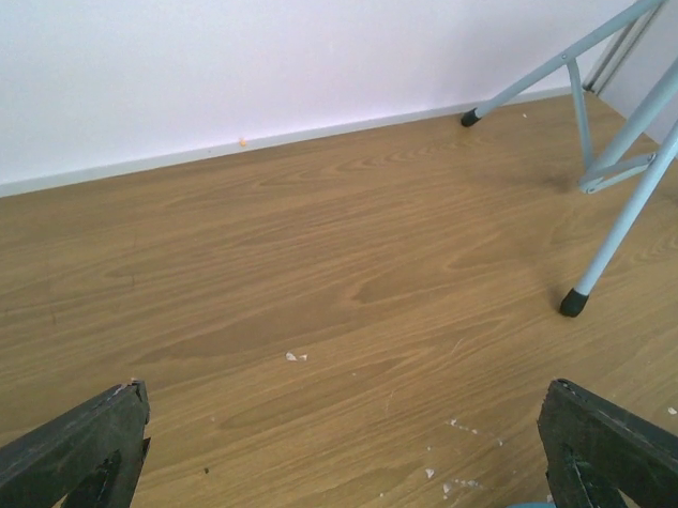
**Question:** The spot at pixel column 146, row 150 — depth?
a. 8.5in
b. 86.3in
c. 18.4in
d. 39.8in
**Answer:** c. 18.4in

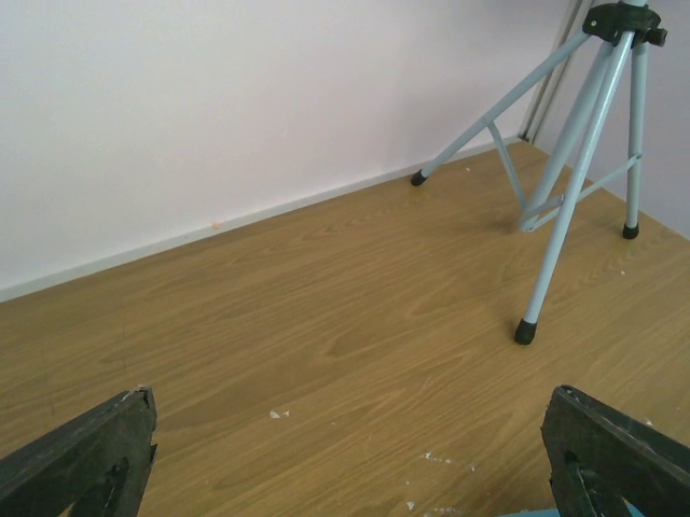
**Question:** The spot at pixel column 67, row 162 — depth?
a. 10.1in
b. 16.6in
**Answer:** b. 16.6in

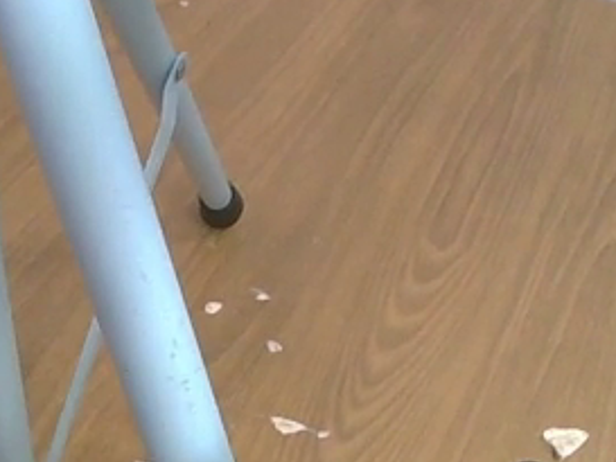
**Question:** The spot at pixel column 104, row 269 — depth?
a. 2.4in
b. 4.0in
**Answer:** b. 4.0in

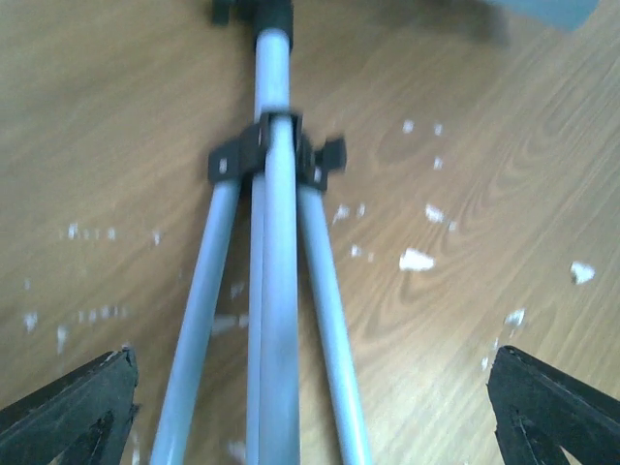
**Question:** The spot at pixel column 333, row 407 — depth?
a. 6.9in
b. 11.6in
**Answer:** a. 6.9in

